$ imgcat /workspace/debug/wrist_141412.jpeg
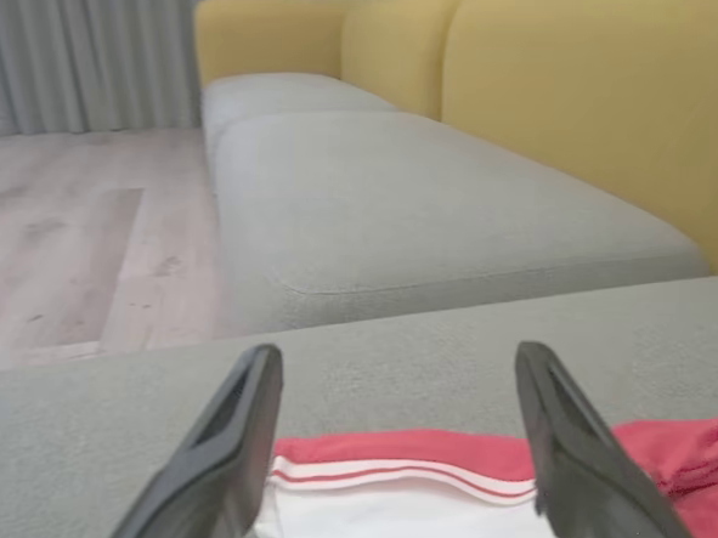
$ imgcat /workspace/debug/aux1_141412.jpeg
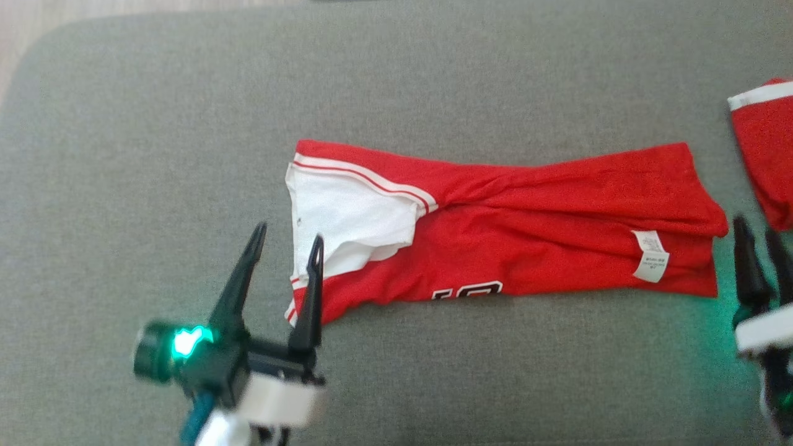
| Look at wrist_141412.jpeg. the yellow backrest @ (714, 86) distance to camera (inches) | 28.7 |
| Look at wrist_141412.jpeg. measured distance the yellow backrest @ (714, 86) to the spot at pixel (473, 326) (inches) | 21.4 |
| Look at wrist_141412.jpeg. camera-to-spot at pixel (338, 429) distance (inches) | 12.0 |
